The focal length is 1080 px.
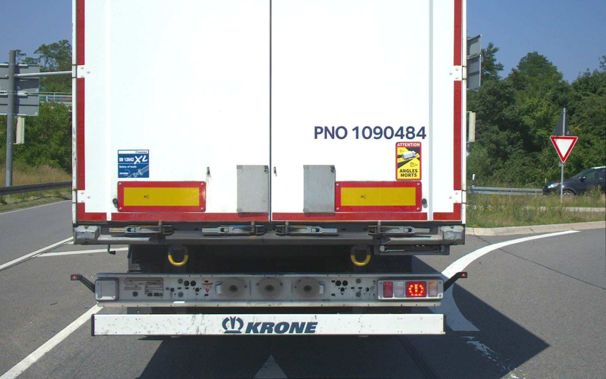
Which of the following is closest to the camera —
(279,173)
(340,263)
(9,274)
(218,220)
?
(218,220)

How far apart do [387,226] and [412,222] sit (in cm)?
17

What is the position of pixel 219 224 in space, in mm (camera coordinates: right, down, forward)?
(-527, 246, 6963)

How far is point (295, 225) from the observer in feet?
22.8

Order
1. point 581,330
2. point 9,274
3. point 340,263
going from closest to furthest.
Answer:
1. point 340,263
2. point 581,330
3. point 9,274

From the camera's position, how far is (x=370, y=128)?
7.42 metres

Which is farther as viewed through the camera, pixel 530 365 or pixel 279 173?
pixel 530 365

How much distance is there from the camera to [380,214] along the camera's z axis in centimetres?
696

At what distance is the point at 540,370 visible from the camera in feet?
27.1

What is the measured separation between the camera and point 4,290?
13139 millimetres

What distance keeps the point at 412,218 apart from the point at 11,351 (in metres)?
3.89

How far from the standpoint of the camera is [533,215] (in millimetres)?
26867

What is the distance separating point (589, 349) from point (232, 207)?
12.3 feet

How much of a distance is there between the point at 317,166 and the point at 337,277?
250cm

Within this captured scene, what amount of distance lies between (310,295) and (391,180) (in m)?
0.94

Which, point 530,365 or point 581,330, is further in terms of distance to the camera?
point 581,330

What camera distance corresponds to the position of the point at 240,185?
24.2 feet

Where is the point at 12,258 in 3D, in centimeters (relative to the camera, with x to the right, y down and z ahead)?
(-466, 117, 1745)

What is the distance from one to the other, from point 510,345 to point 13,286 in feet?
22.4

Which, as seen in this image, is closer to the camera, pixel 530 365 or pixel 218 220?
pixel 218 220

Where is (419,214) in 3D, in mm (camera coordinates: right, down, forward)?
(771, 189, 7043)

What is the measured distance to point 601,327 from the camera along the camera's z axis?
35.1 ft

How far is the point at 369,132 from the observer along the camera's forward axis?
24.3 ft
